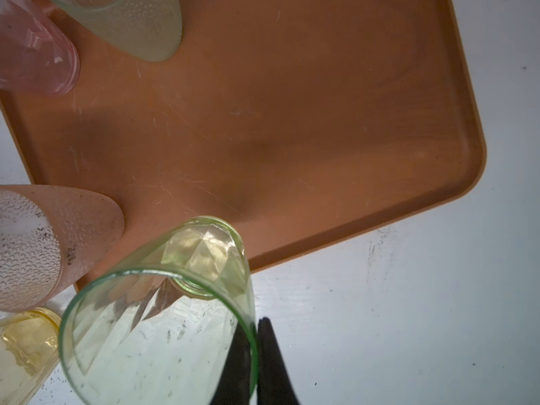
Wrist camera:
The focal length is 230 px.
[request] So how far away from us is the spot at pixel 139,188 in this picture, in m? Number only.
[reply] 0.200
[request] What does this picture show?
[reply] It shows a view from above of tinted, see-through cups around the left side of an orange-brown tray on a pale surface, with a dark gripper at the bottom.
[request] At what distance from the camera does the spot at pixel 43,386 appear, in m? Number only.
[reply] 0.222
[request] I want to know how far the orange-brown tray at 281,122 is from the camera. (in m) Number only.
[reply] 0.201
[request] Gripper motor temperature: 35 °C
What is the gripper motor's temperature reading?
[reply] The gripper motor's temperature reads 35 °C.
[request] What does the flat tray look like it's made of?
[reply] It looks like it's made of plastic.
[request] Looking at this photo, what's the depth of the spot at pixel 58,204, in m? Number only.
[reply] 0.133
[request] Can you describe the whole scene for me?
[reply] An orange-brown tray with rounded corners and light scratches lies on a pale, slightly marked surface. Several see-through cups in pink, yellow and greenish tints are gathered at the left side, some on the tray and some past its edge. A dark gripper reaches in from the bottom, next to a large green-rimmed cup.
